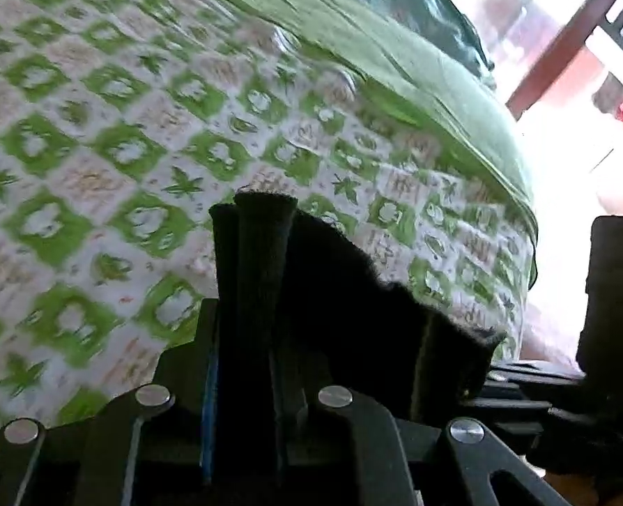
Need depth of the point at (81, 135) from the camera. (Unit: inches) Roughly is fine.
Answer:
Approximately 10 inches.
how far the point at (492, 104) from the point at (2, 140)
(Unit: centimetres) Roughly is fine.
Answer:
Approximately 61 centimetres.
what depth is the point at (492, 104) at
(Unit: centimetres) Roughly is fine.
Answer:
Approximately 58 centimetres.
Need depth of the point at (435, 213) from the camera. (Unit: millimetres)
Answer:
Approximately 371 millimetres.
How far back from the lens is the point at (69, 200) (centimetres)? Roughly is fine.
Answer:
Approximately 23 centimetres.
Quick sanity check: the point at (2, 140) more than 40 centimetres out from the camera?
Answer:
No.
